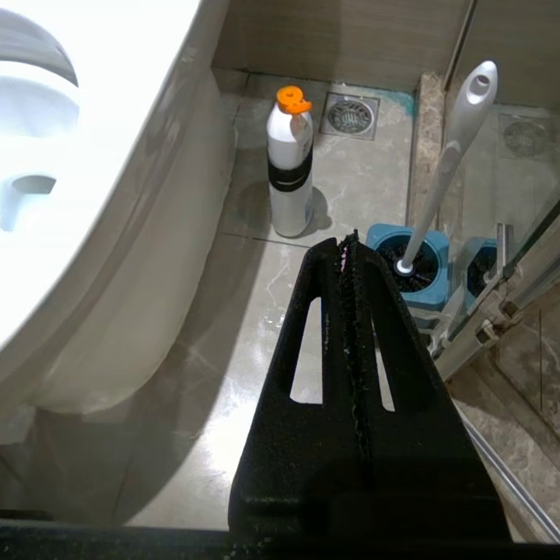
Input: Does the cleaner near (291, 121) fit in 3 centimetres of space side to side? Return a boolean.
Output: False
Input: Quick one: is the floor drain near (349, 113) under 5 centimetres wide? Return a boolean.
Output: False
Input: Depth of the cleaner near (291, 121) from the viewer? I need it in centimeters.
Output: 57.9 centimetres.
